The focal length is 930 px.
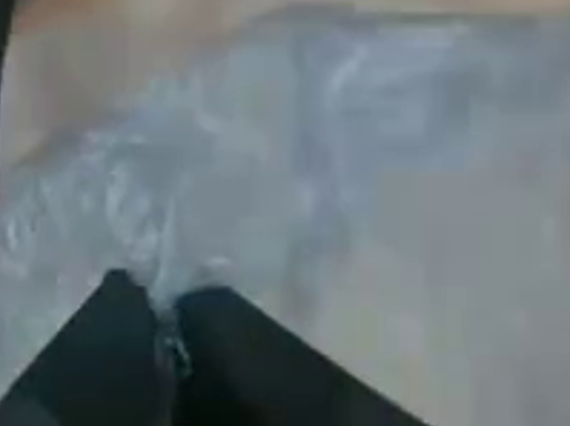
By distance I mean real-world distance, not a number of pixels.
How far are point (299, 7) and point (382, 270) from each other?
0.494 feet

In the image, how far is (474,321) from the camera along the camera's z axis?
335 millimetres

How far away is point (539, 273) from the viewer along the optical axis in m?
0.346

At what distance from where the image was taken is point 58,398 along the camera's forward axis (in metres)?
0.071

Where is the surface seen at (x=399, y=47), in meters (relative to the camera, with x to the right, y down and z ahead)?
(0.047, -0.071, 0.415)

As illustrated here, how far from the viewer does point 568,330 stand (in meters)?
0.332

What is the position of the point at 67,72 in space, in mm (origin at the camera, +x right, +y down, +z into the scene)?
(-101, -65, 422)

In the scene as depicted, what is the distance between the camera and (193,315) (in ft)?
0.301

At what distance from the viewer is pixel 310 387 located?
78 mm

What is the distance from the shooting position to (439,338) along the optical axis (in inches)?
13.04

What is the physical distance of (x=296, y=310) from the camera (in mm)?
338

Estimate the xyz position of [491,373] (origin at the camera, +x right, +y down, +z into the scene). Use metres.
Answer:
(0.062, 0.050, 0.323)

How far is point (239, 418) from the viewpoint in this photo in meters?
0.076
